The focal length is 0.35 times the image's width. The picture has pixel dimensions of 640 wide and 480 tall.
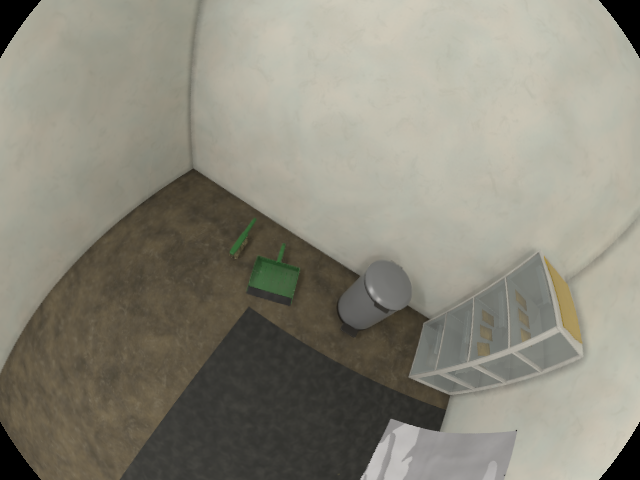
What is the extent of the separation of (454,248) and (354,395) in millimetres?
869

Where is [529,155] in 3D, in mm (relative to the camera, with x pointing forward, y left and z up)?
(501, -754, 304)

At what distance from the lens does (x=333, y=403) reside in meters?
0.862

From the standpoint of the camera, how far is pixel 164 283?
95.1 cm

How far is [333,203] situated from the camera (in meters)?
1.102

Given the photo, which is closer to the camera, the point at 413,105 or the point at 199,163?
the point at 413,105

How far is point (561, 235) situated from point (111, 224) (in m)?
2.438

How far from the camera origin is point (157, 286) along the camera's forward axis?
3.042 ft

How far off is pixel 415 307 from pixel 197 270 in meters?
1.334

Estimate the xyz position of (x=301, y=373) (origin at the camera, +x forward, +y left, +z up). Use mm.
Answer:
(919, 88, -633)

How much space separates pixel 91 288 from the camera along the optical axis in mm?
743

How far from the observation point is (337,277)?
1307 millimetres

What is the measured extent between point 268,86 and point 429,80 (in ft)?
2.234

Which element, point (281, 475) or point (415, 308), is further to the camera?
point (415, 308)

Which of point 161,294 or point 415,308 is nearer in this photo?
point 161,294

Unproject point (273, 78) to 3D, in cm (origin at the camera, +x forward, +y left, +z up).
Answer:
(78.5, 20.6, 71.4)

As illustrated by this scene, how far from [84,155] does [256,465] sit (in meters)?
1.667

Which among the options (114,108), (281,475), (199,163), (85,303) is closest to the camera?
(281,475)

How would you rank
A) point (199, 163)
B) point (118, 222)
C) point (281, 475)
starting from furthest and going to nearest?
point (199, 163), point (118, 222), point (281, 475)

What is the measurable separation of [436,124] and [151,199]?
168.0 centimetres

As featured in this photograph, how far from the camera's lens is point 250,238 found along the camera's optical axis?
50.58 inches

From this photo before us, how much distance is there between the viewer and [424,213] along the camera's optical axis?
0.892m

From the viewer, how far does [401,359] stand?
3.585 feet
